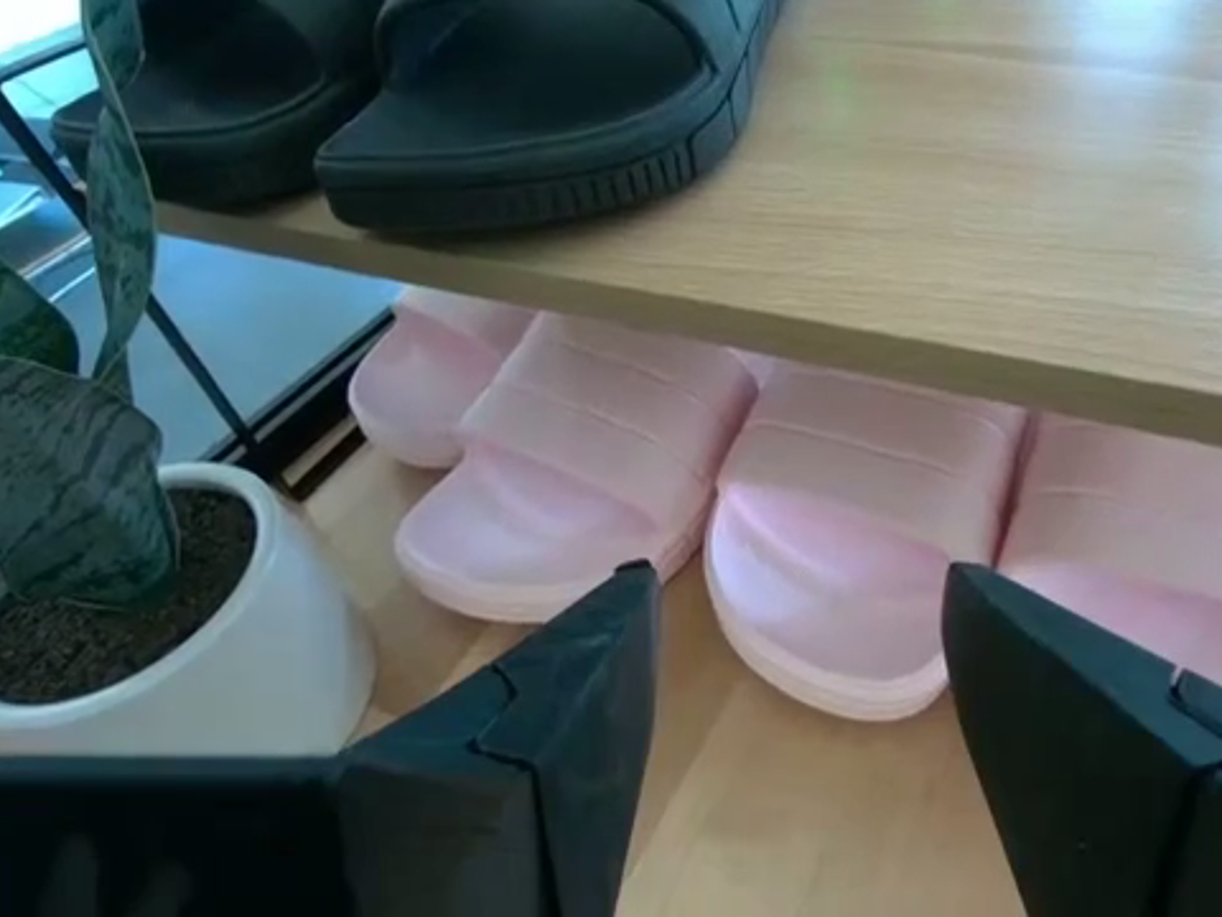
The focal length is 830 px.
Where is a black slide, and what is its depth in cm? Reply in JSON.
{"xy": [561, 105], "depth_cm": 20.2}
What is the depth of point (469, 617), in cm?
31.8
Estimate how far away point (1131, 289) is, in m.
0.166
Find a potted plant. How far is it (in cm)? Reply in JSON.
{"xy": [154, 635], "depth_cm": 23.0}
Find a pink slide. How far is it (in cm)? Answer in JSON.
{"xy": [1195, 543], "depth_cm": 23.3}
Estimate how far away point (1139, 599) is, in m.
0.235
